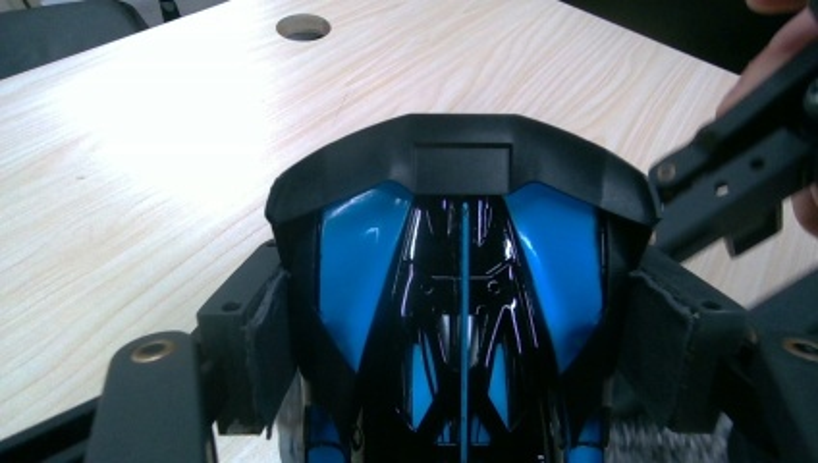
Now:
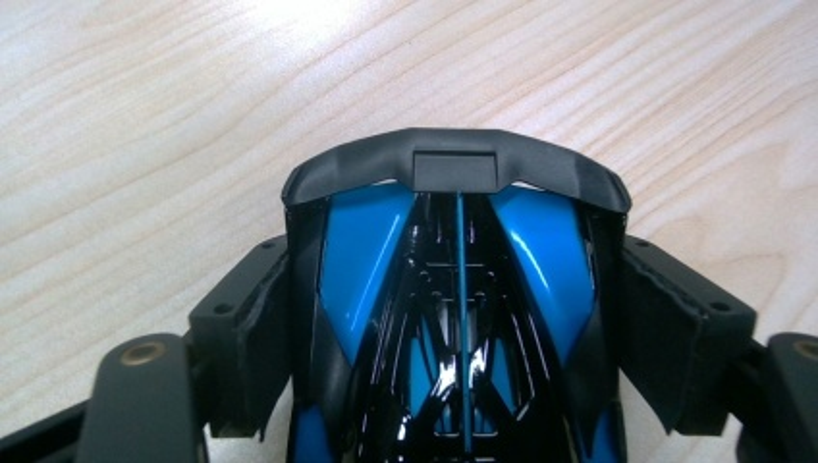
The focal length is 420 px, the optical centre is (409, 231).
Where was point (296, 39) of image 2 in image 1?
[116, 289]
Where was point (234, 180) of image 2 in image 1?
[65, 395]
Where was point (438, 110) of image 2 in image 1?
hidden
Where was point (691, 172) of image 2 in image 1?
hidden
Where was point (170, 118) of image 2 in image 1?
[20, 361]
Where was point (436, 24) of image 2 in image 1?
[210, 263]
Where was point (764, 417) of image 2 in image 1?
on the gripper
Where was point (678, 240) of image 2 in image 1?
hidden
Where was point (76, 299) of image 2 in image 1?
out of view
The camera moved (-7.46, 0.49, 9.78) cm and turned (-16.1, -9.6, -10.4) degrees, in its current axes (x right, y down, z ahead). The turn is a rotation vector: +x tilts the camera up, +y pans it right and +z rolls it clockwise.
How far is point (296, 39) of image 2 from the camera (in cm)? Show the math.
In image 1: (116, 289)
Lens distortion: small
Without the rotation = (116, 289) rotated by (16.1, 9.6, 10.4) degrees = (212, 127)
Shift in y = 127 - 39 = 88 px
Pixels from centre = 127 - 231 = -104 px
Depth = (focal length * move down - pixels from centre * move ahead) / shift = (420 * 0.49 - (-104) * 9.78) / 88 = (205.8 - (-1017.12)) / 88 = 1222.92 / 88 = 13.9 cm
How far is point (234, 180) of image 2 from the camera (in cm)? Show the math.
In image 1: (65, 395)
Lens distortion: small
Without the rotation = (65, 395) rotated by (16.1, 9.6, 10.4) degrees = (171, 211)
Shift in x = 171 - 234 = -63 px
Pixels from centre = 171 - 409 = -238 px
Depth = (focal length * move right - pixels from centre * move ahead) / shift = (420 * (-7.46) - (-238) * 9.78) / (-63) = (-3133.2 - (-2327.64)) / (-63) = -805.56 / (-63) = 12.8 cm
